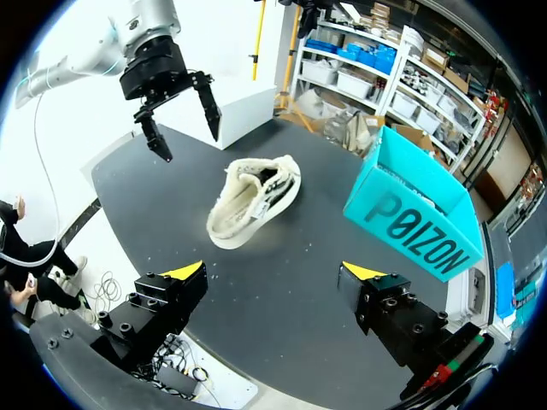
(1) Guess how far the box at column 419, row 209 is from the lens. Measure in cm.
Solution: 26.7 cm
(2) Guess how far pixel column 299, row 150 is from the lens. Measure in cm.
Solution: 54.9 cm
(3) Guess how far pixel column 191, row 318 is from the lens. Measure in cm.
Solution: 23.3 cm
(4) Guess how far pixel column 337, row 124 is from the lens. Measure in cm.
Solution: 165.4 cm
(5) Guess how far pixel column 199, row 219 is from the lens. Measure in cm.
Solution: 35.3 cm
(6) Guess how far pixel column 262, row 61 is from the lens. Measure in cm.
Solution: 175.7 cm
